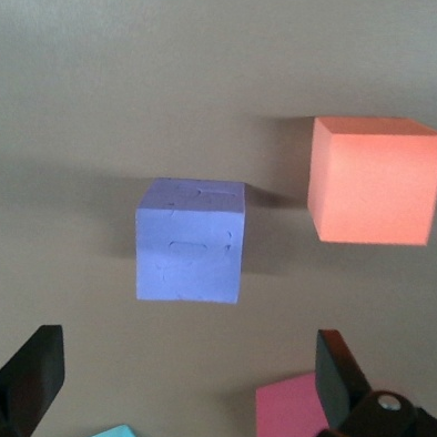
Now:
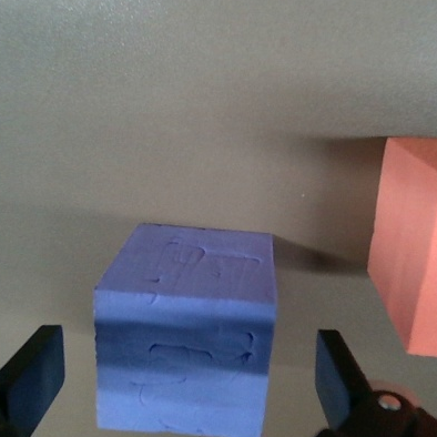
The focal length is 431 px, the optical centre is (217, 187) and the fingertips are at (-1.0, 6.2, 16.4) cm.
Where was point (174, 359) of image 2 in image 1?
[184, 251]
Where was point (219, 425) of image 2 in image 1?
[212, 292]
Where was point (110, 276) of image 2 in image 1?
[144, 202]
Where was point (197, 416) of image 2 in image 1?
[199, 287]
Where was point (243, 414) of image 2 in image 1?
[227, 284]
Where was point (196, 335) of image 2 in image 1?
[197, 235]
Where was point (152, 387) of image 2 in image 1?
[170, 269]
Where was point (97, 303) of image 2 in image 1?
[138, 216]
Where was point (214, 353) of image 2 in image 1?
[208, 245]
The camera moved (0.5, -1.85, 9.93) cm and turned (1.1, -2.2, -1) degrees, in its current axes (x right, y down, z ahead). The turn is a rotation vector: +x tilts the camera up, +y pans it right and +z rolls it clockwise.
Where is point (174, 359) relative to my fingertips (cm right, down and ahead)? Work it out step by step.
In image 1: (184, 251)
Lens distortion: small
Without the rotation = (184, 251) rotated by (-1.1, 2.2, 1) degrees = (199, 259)
Disparity in y = 259 - 359 = -100 px
Pixels from centre = 259 - 187 = 72 px
Depth = (focal length * move down - pixels from centre * move ahead) / disparity = (431 * (-1.85) - 72 * 9.93) / (-100) = (-797.35 - 714.96) / (-100) = -1512.31 / (-100) = 15.1 cm
Right of the camera = (x - centre x) * depth / focal length = (174 - 217) * 15.1 / 431 = -1.5 cm
Down from the camera = (y - centre y) * depth / focal length = (359 - 187) * 15.1 / 431 = 6.0 cm
Offset = (right, down, depth) - fingertips = (-1.5, 6.0, 15.1) - (-1.0, 6.2, 16.4) = (-0.5, -0.2, -1.3) cm
Between the fingers? yes
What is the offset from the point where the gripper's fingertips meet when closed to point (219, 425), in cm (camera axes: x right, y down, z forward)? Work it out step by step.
In image 1: (212, 292)
Lens distortion: small
Without the rotation = (212, 292) rotated by (-1.1, 2.2, 1) degrees = (227, 301)
Disparity in y = 301 - 425 = -124 px
Pixels from centre = 301 - 187 = 114 px
Depth = (focal length * move down - pixels from centre * move ahead) / disparity = (431 * (-1.85) - 114 * 9.93) / (-124) = (-797.35 - 1132.02) / (-124) = -1929.37 / (-124) = 15.6 cm
Right of the camera = (x - centre x) * depth / focal length = (219 - 217) * 15.6 / 431 = 0.1 cm
Down from the camera = (y - centre y) * depth / focal length = (425 - 187) * 15.6 / 431 = 8.6 cm
Offset = (right, down, depth) - fingertips = (0.1, 8.6, 15.6) - (-1.0, 6.2, 16.4) = (1.1, 2.4, -0.8) cm
Between the fingers? no
